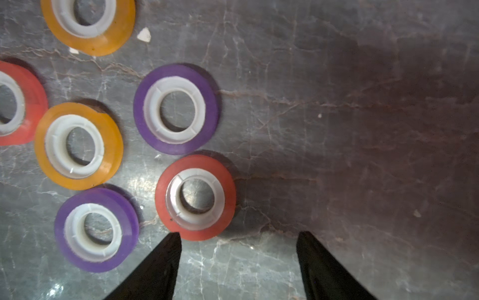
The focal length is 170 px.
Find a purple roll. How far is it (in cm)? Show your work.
Position in the image: (95, 257)
Opposite edges: (66, 258), (126, 199)
Size in pixels = √((126 − 66)² + (258 − 199)²) = 84 px
Actual size ≈ 5.7 cm
Distance = focal length × actual size / size in pixels = 170 × 5.7 / 84 = 11.5 cm
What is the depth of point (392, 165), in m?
0.115
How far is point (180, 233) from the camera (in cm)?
11.8
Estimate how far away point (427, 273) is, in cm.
12.2
